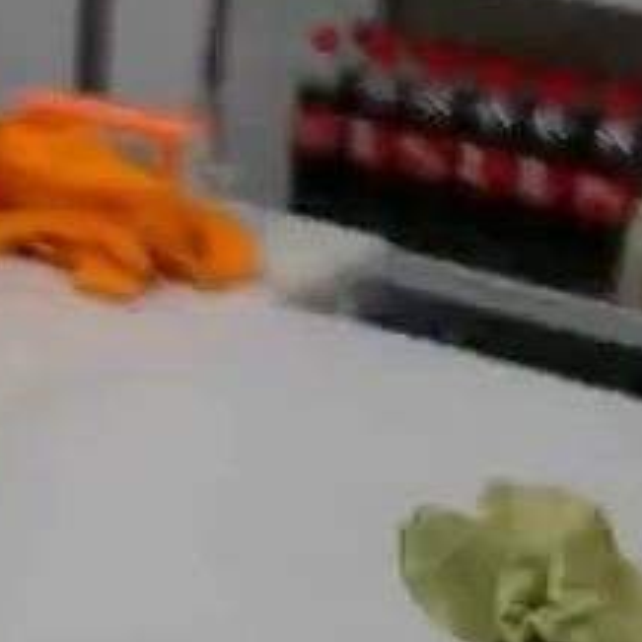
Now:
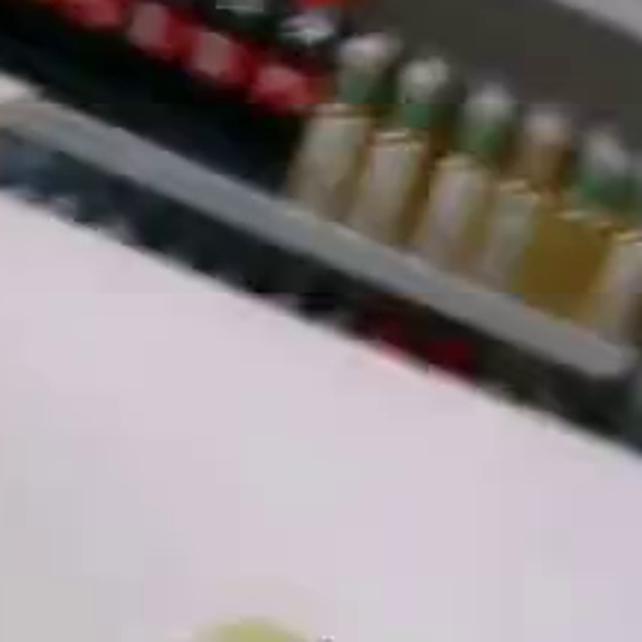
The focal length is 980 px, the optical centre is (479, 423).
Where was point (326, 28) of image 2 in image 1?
[628, 135]
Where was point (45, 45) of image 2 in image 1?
[386, 201]
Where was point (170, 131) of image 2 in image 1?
[499, 256]
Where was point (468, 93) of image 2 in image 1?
out of view
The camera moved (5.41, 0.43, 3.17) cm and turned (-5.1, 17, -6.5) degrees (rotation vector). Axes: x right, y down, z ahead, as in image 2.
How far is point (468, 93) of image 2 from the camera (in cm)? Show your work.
Match in image 1: out of view, so can't triangulate
Depth by eye ≈ 110.2 cm
